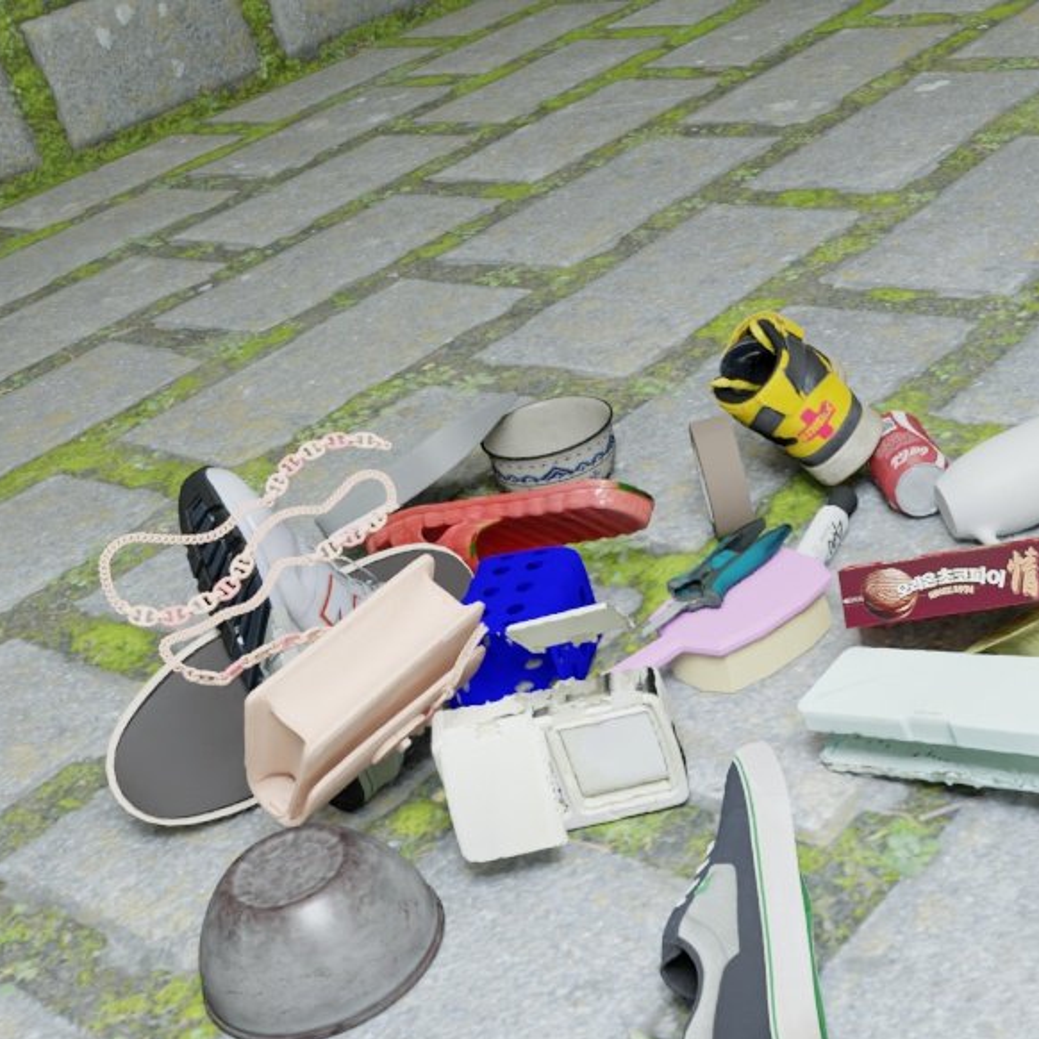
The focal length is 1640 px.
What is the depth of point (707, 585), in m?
1.113
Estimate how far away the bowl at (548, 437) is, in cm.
139.9
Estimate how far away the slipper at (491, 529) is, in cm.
123.7
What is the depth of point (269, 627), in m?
0.942
